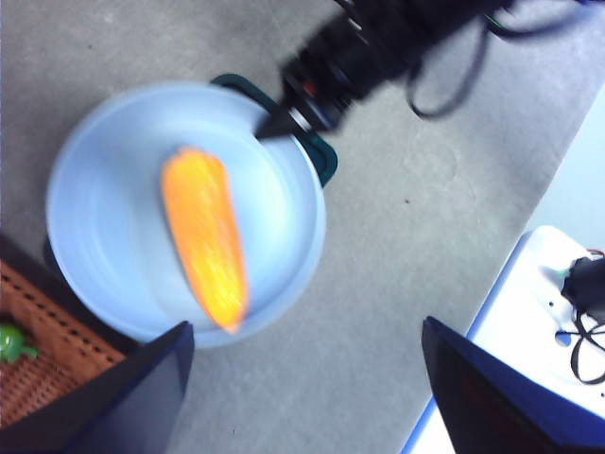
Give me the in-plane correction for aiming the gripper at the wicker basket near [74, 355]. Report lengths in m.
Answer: left by 0.186 meters, down by 0.141 meters
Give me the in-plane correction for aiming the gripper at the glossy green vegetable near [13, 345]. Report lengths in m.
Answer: left by 0.229 meters, down by 0.131 meters
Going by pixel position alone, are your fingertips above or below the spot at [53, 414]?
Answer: above
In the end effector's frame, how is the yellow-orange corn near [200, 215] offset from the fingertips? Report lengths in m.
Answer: left by 0.086 meters, down by 0.037 meters, forward by 0.211 meters
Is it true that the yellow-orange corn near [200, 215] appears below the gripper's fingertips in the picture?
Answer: no
